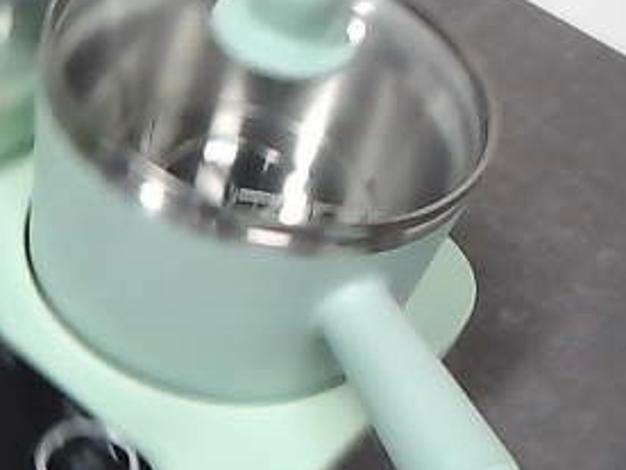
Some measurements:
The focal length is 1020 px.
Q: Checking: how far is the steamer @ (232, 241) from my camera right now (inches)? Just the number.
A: 12.2
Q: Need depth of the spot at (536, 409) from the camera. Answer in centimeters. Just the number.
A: 48.2
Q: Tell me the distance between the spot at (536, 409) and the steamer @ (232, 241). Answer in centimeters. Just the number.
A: 22.9
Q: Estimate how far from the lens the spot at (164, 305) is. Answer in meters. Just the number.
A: 0.333
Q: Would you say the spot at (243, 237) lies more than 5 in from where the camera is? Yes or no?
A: yes
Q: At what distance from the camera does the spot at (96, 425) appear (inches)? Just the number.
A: 12.6
